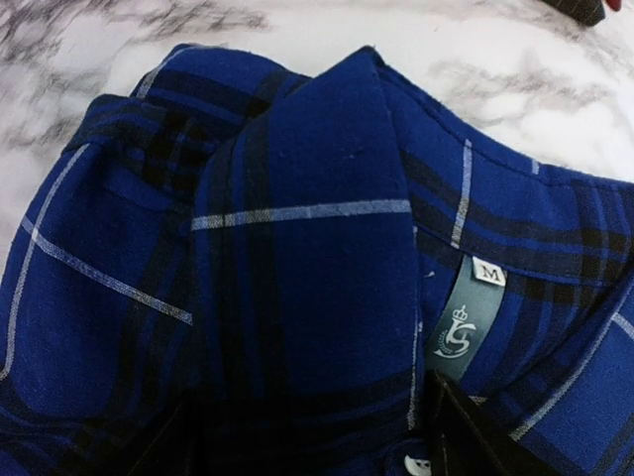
**Suppose the white tag @ [485, 272] were carried across to the other side of the gripper. Would the gripper then be to the left of it, as the camera sees it?**
no

**If the robot kept only the right half of the image, would the white tag @ [485, 272] still be visible?**
yes

